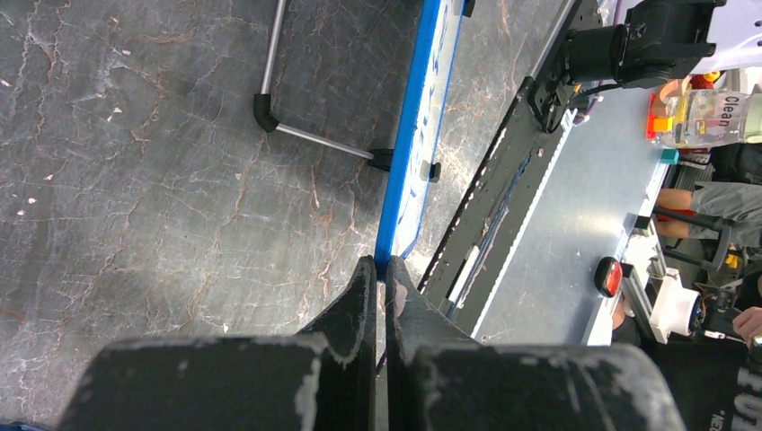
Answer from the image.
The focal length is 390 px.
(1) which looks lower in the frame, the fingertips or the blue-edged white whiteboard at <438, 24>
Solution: the fingertips
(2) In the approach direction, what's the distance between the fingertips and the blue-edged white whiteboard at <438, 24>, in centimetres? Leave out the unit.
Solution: 5.8
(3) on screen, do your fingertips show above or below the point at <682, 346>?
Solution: above
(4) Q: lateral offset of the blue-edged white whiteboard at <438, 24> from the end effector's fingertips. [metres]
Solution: right 0.020
